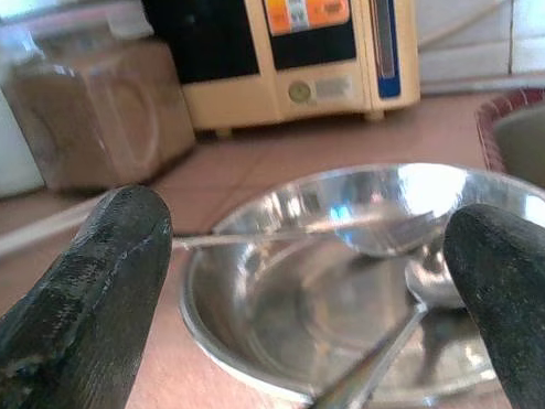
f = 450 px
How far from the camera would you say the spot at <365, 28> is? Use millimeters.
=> Roughly 356 millimeters
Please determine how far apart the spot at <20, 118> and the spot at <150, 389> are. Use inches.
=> Roughly 11.1 inches
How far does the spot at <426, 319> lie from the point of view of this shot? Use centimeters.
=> Roughly 17.9 centimeters
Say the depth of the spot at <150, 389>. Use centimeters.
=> Roughly 18.0 centimeters
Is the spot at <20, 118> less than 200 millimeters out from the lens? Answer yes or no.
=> No
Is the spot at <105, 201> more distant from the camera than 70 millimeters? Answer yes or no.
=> Yes
